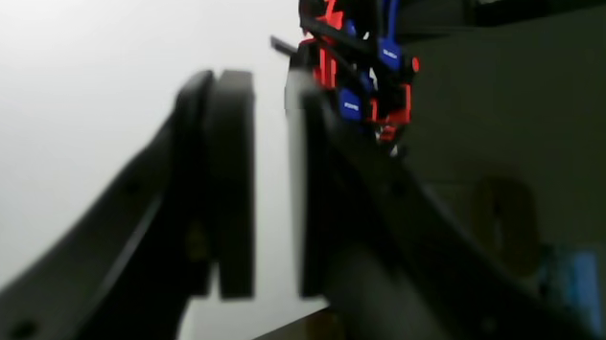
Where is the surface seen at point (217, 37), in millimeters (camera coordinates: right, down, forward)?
(-81, -124, 482)

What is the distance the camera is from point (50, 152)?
32.0cm

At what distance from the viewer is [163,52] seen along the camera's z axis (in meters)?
0.42

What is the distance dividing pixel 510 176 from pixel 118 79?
183.1cm

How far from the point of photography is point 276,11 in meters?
0.58

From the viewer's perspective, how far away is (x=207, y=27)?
468 millimetres

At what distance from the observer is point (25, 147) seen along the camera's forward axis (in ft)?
1.00

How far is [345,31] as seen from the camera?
2.214 ft

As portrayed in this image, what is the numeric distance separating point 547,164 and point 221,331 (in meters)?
1.74

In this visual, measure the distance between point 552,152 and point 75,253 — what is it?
6.720 ft

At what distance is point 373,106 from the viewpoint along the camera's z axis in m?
0.72

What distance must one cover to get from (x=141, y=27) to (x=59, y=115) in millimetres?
107

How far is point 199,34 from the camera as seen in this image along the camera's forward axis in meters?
0.46

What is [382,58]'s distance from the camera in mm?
682

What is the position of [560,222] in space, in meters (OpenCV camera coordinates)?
(0.907, 0.184, 1.934)

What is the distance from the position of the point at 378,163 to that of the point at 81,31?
0.32 metres

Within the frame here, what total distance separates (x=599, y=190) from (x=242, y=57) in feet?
5.68

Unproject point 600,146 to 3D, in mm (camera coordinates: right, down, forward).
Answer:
(1003, -84, 1843)
